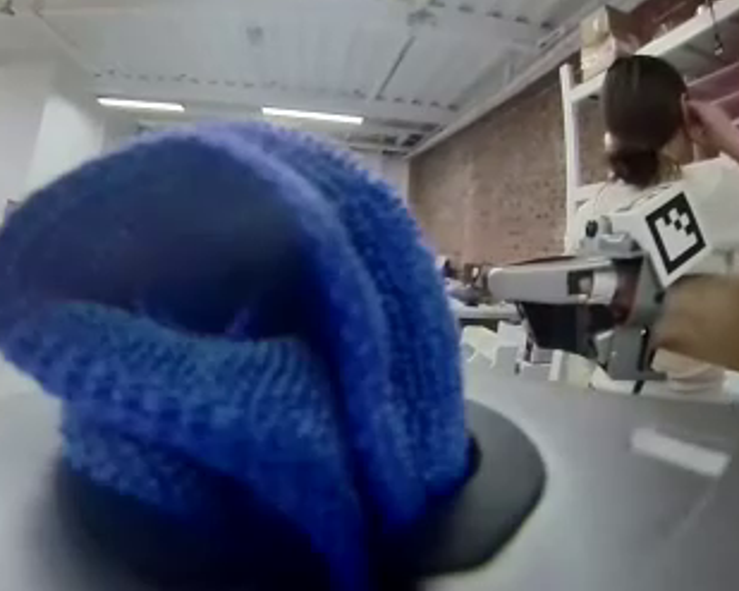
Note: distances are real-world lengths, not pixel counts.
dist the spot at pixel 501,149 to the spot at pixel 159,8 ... 3.2 m
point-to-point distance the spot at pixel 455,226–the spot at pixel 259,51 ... 2.9 m
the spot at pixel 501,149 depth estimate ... 3.2 m
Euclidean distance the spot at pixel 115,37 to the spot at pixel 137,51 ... 0.4 m
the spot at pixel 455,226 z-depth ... 4.2 m
